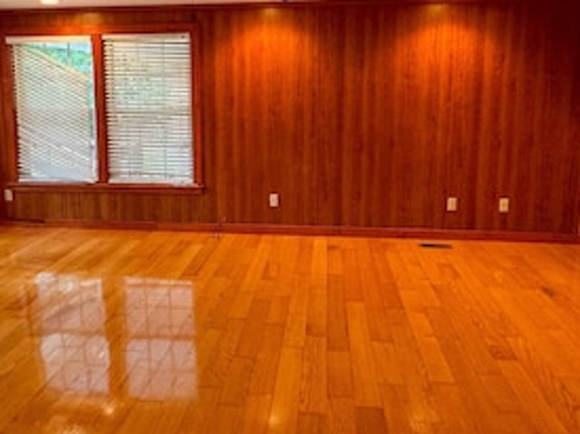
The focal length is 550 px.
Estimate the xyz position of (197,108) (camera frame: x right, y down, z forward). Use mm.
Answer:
(-933, -1086, 5228)

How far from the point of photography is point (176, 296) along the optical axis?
3.86 metres

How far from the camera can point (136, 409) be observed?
8.28 ft

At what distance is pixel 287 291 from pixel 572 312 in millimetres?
1830

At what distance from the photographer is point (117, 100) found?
527 cm

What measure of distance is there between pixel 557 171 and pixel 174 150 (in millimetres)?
3569

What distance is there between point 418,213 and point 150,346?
3.04 meters

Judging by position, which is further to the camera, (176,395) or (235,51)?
(235,51)

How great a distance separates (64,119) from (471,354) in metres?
4.33

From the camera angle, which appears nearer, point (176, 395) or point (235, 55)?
point (176, 395)

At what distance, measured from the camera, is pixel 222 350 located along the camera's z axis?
308 centimetres

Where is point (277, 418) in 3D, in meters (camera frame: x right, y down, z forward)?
(-0.07, 0.87, 2.50)

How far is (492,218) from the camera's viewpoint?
5.24 metres

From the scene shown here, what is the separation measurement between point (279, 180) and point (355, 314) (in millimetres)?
2072

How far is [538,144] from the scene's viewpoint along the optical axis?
5.04 meters

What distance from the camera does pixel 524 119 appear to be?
197 inches

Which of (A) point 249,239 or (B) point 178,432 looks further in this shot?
(A) point 249,239

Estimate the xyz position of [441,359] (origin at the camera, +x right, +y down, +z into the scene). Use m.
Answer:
(0.78, 0.73, 3.07)

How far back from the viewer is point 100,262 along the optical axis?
179 inches

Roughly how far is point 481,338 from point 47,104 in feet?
14.8

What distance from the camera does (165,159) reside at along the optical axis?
540 centimetres
